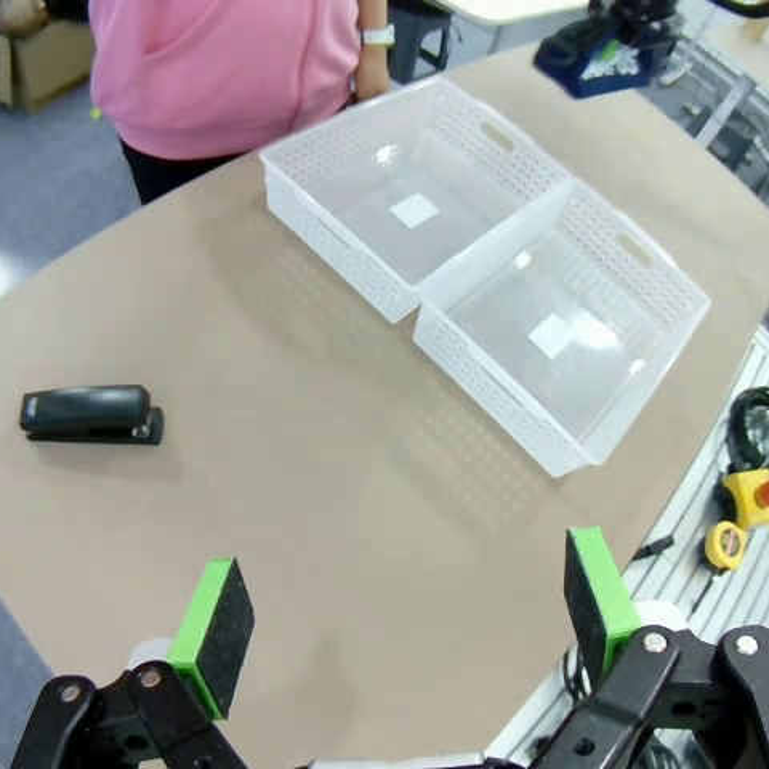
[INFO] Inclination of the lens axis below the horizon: 60 degrees
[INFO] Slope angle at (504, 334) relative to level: 0 degrees
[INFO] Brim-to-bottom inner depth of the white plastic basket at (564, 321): 2.8 in
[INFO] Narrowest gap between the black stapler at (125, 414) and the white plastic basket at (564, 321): 9.2 in
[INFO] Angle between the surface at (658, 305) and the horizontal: 80 degrees
